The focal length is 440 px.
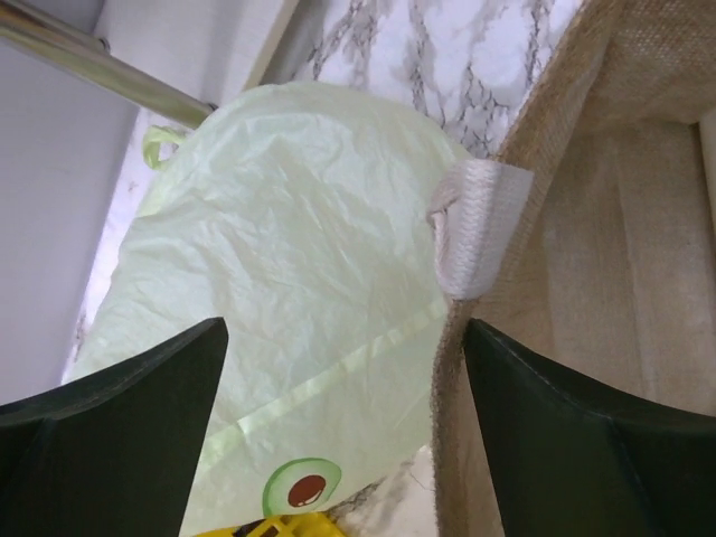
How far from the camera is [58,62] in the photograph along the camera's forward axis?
0.260 metres

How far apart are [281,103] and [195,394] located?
227 millimetres

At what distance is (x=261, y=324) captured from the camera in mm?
238

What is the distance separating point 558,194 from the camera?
1.090 ft

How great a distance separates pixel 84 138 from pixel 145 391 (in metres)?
0.486

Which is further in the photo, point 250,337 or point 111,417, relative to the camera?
point 250,337

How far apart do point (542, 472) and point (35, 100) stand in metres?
0.524

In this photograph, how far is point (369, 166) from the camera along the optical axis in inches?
10.86

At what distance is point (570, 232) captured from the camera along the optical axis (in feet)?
1.089

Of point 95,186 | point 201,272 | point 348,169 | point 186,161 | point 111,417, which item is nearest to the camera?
point 111,417

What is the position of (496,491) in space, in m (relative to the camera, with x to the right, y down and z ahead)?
(0.036, 0.059, 0.117)

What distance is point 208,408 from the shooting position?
132 mm

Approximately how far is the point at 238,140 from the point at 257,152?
1.4 centimetres

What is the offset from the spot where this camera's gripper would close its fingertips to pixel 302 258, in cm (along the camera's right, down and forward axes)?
(-2.8, -2.7, 10.6)

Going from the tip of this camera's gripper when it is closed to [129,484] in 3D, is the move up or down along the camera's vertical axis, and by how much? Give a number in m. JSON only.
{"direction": "down", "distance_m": 0.024}

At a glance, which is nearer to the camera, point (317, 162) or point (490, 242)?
point (490, 242)

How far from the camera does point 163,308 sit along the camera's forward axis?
22.2 cm

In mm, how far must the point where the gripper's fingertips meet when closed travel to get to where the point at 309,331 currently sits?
105

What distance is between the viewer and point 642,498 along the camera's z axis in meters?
0.058

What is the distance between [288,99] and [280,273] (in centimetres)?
12.8

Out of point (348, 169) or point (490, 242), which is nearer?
point (490, 242)

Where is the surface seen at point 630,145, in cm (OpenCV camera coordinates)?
(19.3, -9.1, 31.0)

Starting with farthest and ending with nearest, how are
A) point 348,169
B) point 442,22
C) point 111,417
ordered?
point 442,22 > point 348,169 > point 111,417

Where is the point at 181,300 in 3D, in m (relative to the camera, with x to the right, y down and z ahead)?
(-0.093, 0.014, 0.226)

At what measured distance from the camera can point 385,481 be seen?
15.57 inches

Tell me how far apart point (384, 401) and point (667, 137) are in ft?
0.872

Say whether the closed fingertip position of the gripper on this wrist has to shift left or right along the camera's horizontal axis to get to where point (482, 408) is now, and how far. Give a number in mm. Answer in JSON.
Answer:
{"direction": "right", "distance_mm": 42}
